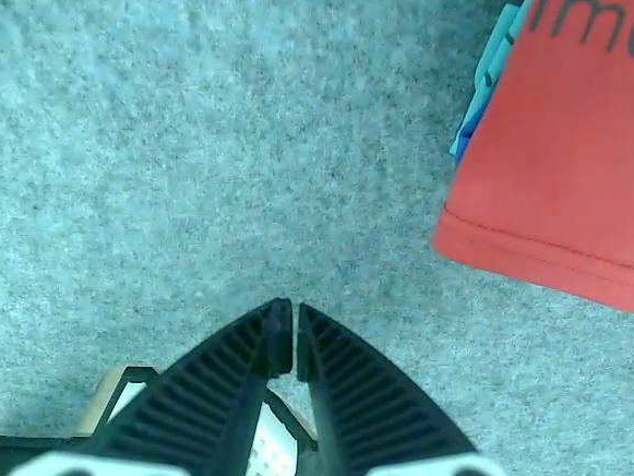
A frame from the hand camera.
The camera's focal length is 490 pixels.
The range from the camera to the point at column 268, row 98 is 20 cm.
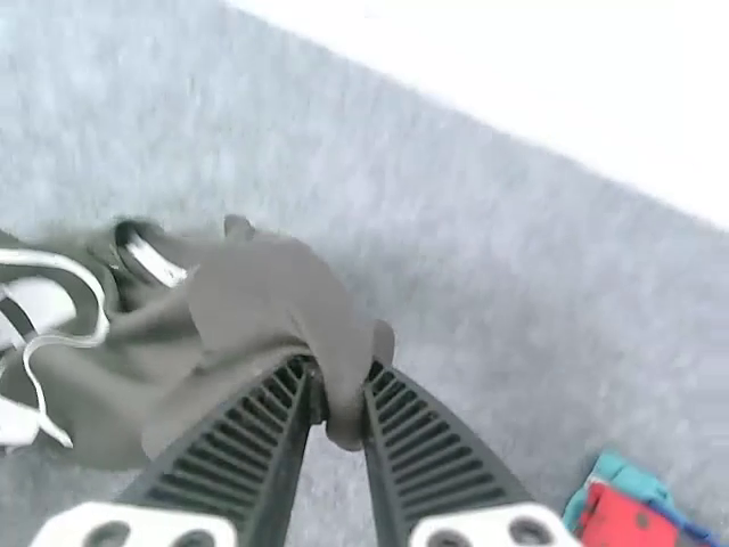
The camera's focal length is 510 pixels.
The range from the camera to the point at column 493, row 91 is 42 cm.
